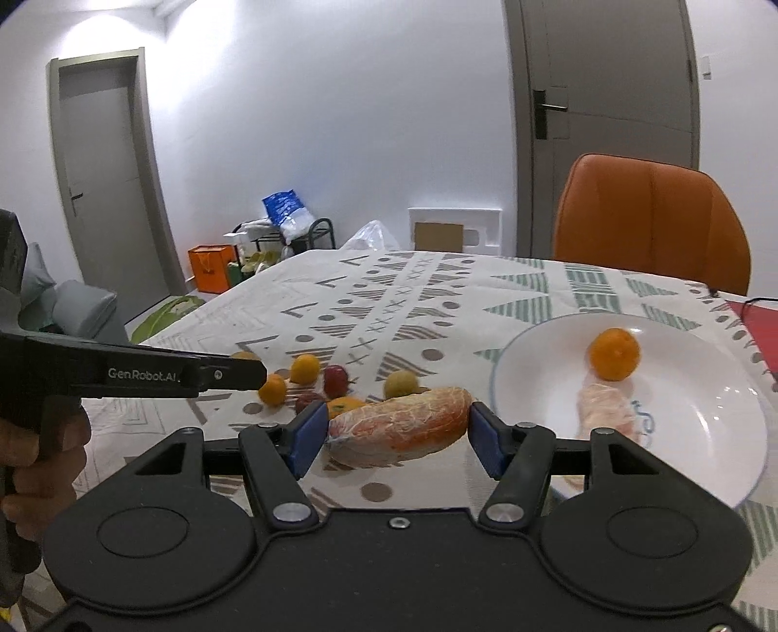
### How far away does the white plate sit from the point where this was shot?
About 207 mm

### What's the long peeled citrus segment's width?
About 24 mm

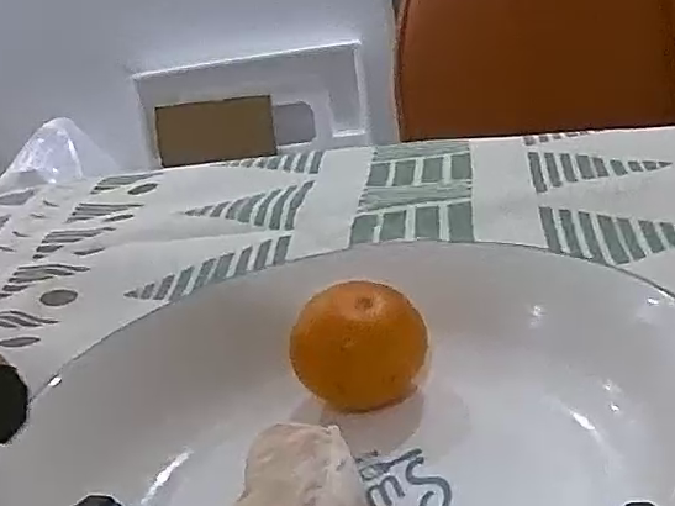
### How far away does the white plate sit from the point where this was shot?
About 260 mm

### What's the whole orange's width?
About 45 mm

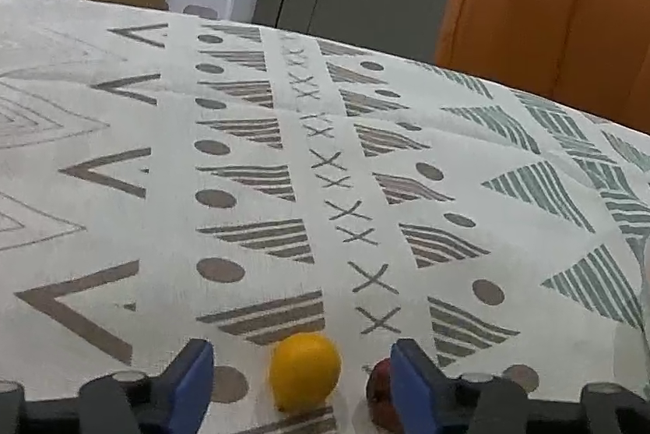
### How far away does the small orange sit from the point where this was shot?
About 184 mm

### What's the small orange's width?
About 24 mm

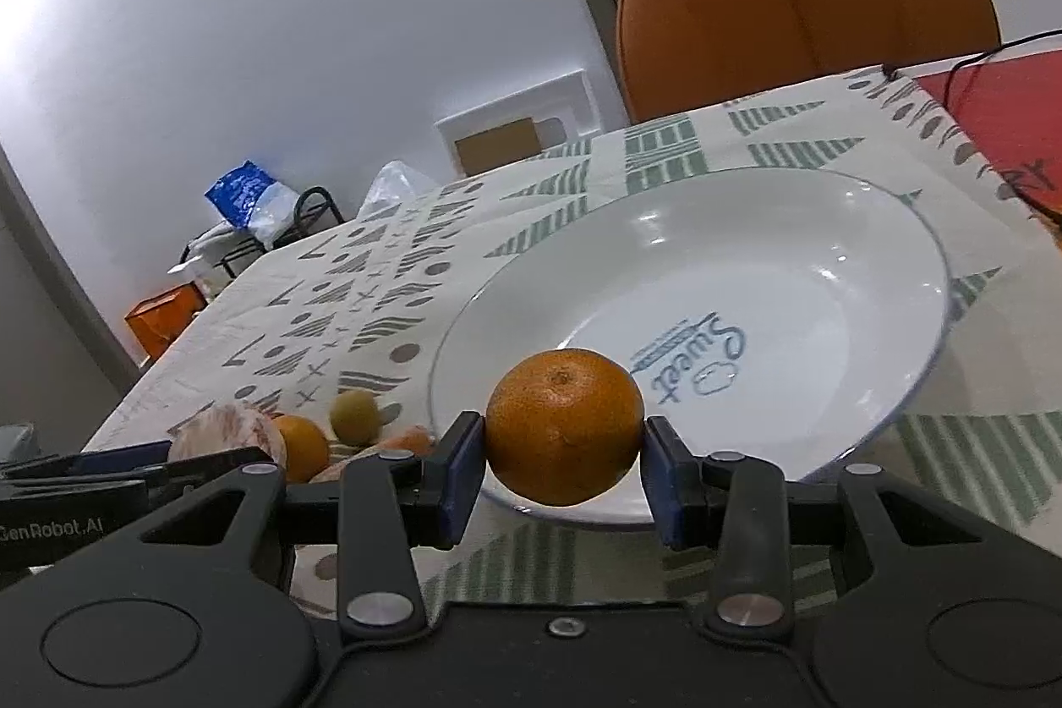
### How far away does the yellow-green fruit sit from the point where this was shot?
About 293 mm

### What's the orange's width?
About 34 mm

